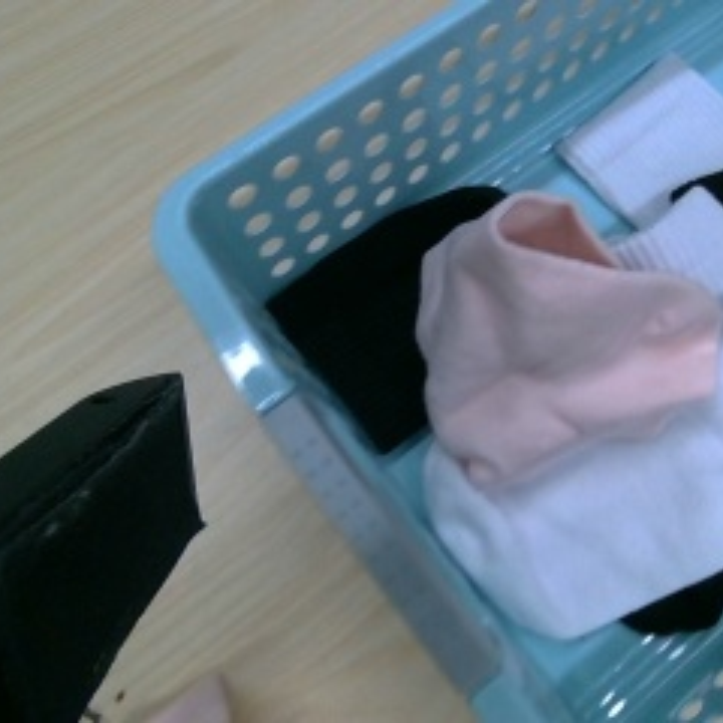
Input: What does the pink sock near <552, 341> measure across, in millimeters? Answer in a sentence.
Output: The real-world width of the pink sock near <552, 341> is close to 78 mm.
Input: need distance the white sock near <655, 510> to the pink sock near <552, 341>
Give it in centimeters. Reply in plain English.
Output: Straight-line distance, the white sock near <655, 510> to the pink sock near <552, 341>: 7.5 cm.
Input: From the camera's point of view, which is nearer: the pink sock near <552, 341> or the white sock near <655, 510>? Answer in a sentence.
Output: When the pink sock near <552, 341> and the white sock near <655, 510> are compared by distance to the camera, the closer is the pink sock.
